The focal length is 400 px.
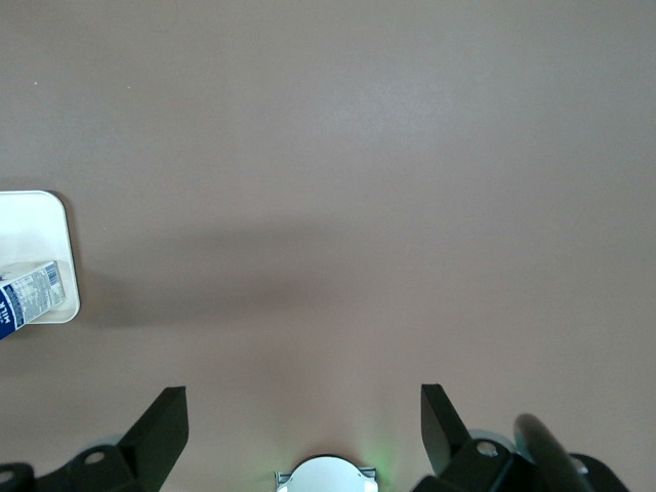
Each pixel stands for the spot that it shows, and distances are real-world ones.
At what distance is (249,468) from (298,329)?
11.69 inches

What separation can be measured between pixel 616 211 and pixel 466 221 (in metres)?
0.24

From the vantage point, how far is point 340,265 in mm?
646

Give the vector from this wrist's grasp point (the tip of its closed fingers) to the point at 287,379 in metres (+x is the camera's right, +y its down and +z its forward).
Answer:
(-0.064, 0.171, 0.528)

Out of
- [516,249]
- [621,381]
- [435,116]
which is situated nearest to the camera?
[435,116]

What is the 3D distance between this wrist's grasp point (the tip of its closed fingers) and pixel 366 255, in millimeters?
485

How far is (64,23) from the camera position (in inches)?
22.36

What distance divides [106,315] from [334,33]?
1.905 ft

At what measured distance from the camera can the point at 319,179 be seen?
0.62 m

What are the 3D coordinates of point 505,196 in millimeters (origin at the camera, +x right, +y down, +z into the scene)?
(276, -81, 621)

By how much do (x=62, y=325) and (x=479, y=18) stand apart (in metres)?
0.82

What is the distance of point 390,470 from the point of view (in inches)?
28.88

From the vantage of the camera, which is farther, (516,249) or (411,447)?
(411,447)

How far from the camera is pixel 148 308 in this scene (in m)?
0.66

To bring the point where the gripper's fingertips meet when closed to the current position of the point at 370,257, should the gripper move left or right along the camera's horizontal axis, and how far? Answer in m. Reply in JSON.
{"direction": "right", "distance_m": 0.076}

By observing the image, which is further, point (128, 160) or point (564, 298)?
point (564, 298)

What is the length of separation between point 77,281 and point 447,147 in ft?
2.08

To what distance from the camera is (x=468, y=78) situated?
58.3 cm

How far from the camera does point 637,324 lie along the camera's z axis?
0.67m

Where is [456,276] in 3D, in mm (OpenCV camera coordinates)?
(207, 47, 650)

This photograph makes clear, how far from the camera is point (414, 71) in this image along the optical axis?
0.58 metres

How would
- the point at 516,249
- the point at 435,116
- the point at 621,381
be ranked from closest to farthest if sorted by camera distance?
the point at 435,116 < the point at 516,249 < the point at 621,381

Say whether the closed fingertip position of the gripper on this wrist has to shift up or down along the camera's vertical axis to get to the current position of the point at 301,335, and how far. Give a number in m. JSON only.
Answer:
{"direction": "down", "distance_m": 0.089}

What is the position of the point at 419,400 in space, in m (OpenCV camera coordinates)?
(0.158, 0.270, 0.700)

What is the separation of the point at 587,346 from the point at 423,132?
46.5 cm

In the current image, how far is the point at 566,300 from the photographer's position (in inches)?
25.94

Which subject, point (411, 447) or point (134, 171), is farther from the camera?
point (411, 447)
